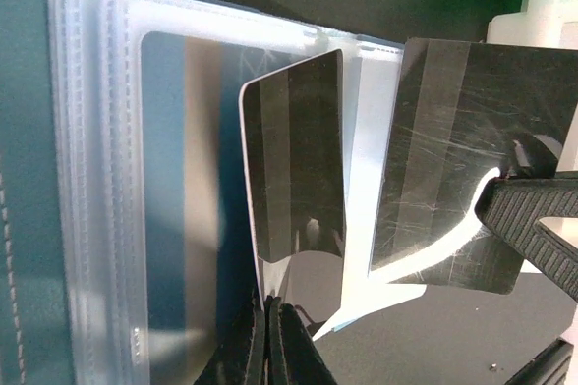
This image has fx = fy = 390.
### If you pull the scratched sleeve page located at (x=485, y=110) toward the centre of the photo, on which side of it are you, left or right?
left

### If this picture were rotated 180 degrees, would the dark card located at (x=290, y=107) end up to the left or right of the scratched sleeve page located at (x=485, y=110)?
right

